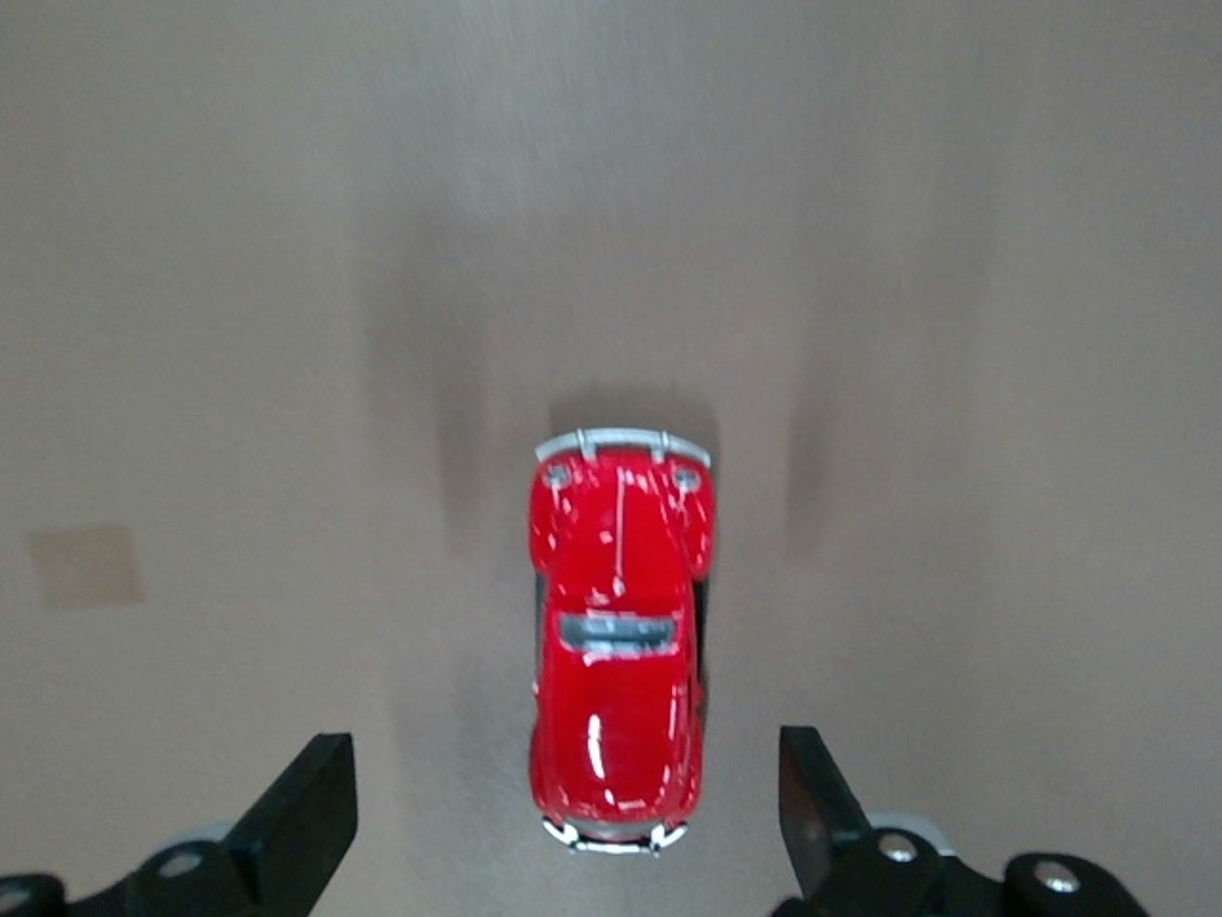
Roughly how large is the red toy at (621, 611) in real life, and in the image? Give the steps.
Physical size: about 11.2 cm
Endpoints: (621, 430), (621, 853)
Apparent size = 853 - 430 = 423 px
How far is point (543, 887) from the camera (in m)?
0.22
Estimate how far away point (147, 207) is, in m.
0.18
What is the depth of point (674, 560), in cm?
17.1
